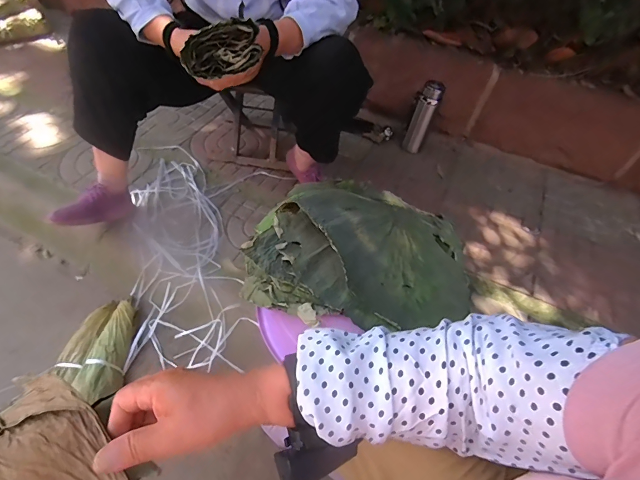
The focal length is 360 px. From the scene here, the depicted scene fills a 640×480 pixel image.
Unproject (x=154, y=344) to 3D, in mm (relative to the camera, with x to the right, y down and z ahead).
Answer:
(-419, 265, 867)

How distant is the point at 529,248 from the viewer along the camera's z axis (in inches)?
43.06

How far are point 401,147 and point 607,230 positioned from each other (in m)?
0.685

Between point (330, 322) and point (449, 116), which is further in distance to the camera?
point (449, 116)

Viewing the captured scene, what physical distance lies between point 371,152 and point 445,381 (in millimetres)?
1090

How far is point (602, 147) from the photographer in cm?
122.3

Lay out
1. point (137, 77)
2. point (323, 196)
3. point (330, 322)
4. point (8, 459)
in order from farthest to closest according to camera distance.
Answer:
point (137, 77) > point (323, 196) > point (330, 322) > point (8, 459)

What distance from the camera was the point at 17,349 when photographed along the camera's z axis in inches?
32.87

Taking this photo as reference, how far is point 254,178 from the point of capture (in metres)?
1.183

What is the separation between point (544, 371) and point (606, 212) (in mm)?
1205

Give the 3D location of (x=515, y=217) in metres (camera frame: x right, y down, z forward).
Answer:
(0.598, -0.068, 1.163)

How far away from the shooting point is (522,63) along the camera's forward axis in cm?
120.2

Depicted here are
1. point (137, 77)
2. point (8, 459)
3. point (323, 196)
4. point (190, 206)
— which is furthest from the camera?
point (190, 206)

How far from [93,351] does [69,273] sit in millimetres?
321

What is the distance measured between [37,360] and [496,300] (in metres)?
1.165

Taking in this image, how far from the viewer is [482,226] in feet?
3.712

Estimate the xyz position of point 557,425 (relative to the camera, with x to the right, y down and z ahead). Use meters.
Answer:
(0.162, 0.127, 0.256)

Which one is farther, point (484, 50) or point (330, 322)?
point (484, 50)

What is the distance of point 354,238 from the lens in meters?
0.685

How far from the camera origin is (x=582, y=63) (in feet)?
4.026

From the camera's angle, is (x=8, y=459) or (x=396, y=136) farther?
(x=396, y=136)

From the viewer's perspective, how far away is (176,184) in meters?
1.085

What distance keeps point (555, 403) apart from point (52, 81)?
1844 millimetres
